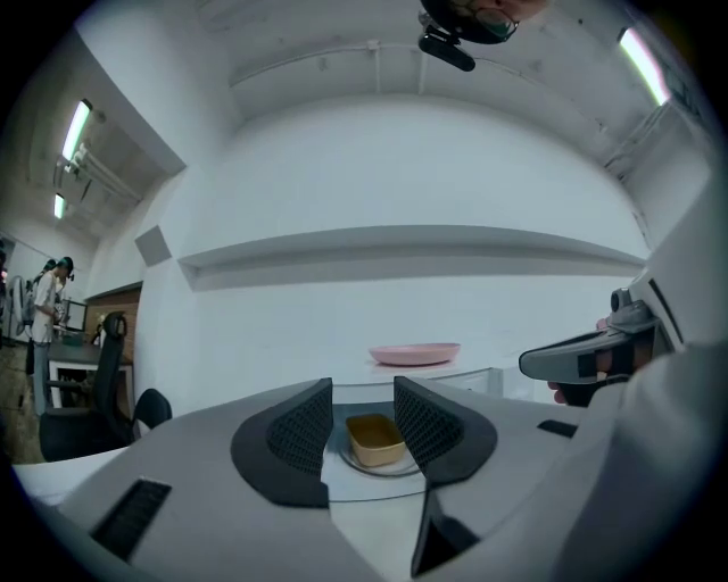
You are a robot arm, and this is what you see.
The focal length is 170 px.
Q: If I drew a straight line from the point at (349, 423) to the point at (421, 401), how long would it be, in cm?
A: approx 47.6 cm
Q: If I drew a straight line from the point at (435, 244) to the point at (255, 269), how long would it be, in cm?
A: approx 92.0 cm
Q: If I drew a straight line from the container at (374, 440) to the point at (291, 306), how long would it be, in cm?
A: approx 61.7 cm
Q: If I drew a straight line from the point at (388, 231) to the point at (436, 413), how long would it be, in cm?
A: approx 67.5 cm
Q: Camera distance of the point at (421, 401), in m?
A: 0.080 m, roughly.
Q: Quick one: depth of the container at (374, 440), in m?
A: It's 0.384 m away.
